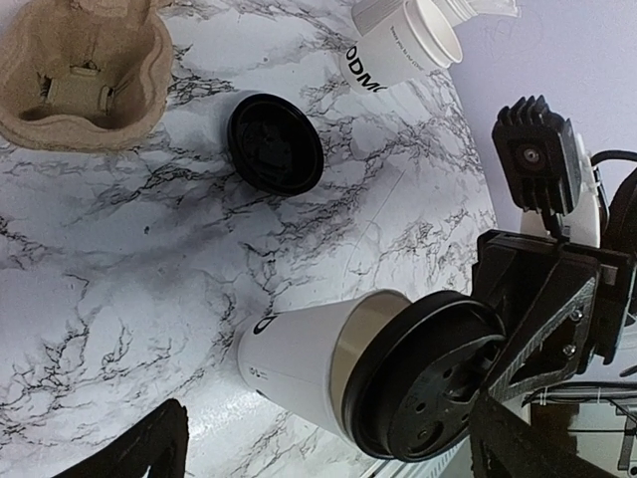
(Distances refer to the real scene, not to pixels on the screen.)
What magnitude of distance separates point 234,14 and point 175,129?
0.15 metres

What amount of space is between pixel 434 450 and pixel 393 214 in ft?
0.93

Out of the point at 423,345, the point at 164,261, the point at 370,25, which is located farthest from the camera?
the point at 370,25

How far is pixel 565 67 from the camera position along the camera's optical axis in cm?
51.4

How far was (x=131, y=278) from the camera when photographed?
0.18 m

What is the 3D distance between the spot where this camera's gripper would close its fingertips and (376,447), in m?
0.05

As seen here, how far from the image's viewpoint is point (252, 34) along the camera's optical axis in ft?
0.92

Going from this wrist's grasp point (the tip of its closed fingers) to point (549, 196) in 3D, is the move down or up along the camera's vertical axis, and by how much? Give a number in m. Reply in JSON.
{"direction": "up", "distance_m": 0.076}

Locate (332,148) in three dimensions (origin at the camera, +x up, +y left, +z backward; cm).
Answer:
(9.7, -0.8, -32.9)

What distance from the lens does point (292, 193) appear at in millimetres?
251

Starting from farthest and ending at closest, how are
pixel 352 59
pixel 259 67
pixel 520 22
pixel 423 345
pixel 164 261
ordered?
pixel 520 22, pixel 352 59, pixel 259 67, pixel 164 261, pixel 423 345

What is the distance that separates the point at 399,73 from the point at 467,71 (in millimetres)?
480

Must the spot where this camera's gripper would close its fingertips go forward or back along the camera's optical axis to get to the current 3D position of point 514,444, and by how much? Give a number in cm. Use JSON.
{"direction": "back", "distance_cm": 2.9}

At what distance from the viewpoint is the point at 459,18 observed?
0.35 m

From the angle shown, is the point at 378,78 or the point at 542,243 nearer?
the point at 542,243

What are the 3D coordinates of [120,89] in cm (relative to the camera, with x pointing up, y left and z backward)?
(9.6, 12.5, -16.5)

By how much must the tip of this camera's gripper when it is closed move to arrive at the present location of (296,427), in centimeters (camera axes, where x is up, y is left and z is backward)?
(-9.4, 2.4, -15.2)

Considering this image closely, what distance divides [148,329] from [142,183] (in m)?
0.09

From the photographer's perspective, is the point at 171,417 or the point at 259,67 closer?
the point at 171,417

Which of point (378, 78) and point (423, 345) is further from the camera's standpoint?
point (378, 78)

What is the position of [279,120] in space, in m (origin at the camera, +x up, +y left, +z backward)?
(0.108, 0.040, -0.277)

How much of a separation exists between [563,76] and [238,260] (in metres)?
0.73

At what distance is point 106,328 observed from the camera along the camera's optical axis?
0.552ft

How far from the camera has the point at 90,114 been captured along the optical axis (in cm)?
16.4

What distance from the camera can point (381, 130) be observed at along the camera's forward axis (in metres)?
0.40

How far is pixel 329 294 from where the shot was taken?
0.29 m

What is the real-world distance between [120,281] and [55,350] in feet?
0.20
